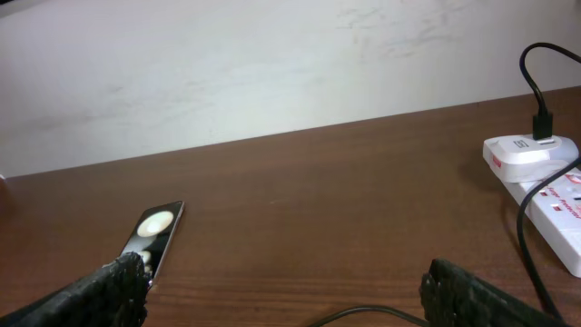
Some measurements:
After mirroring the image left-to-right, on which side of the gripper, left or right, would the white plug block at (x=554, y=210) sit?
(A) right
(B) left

(B)

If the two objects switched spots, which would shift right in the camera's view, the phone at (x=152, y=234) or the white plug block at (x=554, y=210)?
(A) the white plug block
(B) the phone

(B)

